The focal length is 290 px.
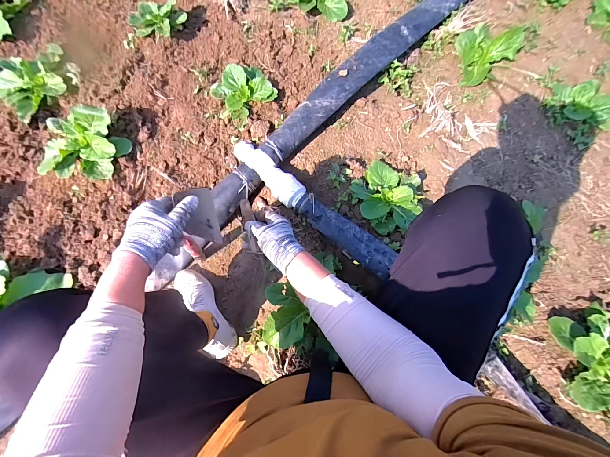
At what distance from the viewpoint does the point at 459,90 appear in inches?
41.71

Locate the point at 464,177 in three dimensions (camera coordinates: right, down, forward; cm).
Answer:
(50.8, -16.3, 91.1)

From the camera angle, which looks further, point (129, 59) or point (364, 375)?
point (129, 59)

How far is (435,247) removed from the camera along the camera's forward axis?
0.405m

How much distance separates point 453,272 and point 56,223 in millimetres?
1039

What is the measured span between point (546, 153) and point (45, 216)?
161.3 centimetres

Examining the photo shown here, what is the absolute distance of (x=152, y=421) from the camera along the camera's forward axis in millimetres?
351

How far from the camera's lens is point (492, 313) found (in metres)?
0.391

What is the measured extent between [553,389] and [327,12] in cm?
147.9

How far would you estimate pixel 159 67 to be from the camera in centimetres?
102.4

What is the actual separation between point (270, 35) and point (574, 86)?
1199 millimetres

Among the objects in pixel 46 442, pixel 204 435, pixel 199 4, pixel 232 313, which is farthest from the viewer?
pixel 199 4

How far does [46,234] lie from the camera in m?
0.825

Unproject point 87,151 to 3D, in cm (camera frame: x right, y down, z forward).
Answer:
(-66.7, -23.7, 88.1)

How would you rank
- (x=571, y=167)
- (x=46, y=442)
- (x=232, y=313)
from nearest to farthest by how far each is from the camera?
(x=46, y=442)
(x=232, y=313)
(x=571, y=167)

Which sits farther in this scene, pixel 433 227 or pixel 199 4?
pixel 199 4

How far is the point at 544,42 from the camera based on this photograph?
4.075ft

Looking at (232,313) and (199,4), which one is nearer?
(232,313)

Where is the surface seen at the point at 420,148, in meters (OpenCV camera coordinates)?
(0.367, -0.255, 0.916)

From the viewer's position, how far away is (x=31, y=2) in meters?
1.251

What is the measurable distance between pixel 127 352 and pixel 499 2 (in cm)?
186.9

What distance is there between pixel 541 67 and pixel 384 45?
677 millimetres

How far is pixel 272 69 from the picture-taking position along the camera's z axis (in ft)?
3.405
